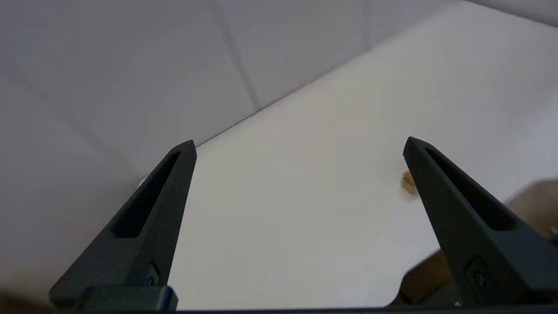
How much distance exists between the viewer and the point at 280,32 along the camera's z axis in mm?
712

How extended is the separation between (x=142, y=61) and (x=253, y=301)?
54.7 centimetres

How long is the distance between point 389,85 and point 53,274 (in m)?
1.199

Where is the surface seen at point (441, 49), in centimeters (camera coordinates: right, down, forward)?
(45.8, -32.3, 80.8)

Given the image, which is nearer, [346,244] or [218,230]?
[346,244]

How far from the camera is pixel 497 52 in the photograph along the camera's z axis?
2.462 feet

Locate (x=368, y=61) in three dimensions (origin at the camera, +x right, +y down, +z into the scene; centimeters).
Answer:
(25.8, -30.2, 85.2)

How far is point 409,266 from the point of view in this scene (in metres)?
0.506

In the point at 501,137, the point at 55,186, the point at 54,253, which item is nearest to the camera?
the point at 501,137

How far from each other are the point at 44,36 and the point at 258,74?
447 mm

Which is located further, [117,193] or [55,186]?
[117,193]

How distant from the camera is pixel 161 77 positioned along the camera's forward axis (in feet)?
2.119

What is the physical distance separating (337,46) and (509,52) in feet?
1.488

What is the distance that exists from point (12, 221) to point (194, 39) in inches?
25.69

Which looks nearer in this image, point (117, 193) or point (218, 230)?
point (218, 230)

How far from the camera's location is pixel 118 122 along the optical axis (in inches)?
26.26

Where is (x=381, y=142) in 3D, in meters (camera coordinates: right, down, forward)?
(0.236, -0.044, 0.674)

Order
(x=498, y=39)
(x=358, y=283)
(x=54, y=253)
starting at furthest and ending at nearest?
1. (x=54, y=253)
2. (x=498, y=39)
3. (x=358, y=283)

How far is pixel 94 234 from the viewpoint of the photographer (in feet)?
2.854

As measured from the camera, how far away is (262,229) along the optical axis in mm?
620

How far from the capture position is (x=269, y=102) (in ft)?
2.781

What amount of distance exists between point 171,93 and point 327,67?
465 mm

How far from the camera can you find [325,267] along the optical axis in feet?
1.775
